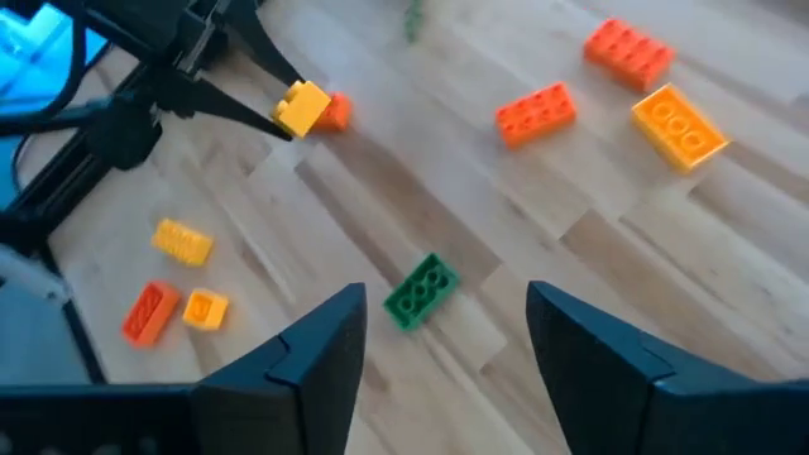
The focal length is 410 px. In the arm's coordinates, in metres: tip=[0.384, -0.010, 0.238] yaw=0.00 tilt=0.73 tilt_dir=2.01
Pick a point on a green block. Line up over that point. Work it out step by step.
Green block: pixel (420, 291)
Spot straight below the gripper: (536, 331)
Gap right in the image ~ -0.091 m
Gap up in the image ~ 0.034 m
Image right, in the arm's axes = (cos(yaw), sin(yaw)) = (cos(0.00), sin(0.00)) = (1.000, 0.000)
Image up, in the arm's axes = (-sin(yaw), cos(yaw)) = (0.000, 1.000)
Move = gap right * image right + gap up * image up = -0.091 * (1.000, 0.000) + 0.034 * (0.000, 1.000) = (-0.091, 0.034) m
Target = tip + move = (0.384, -0.010) + (-0.091, 0.034) = (0.293, 0.024) m
Distance to move = sqrt((-0.091)**2 + 0.034**2) = 0.097 m
Lined up before the move (within 0.02 m)? 0.097 >= 0.02, so no
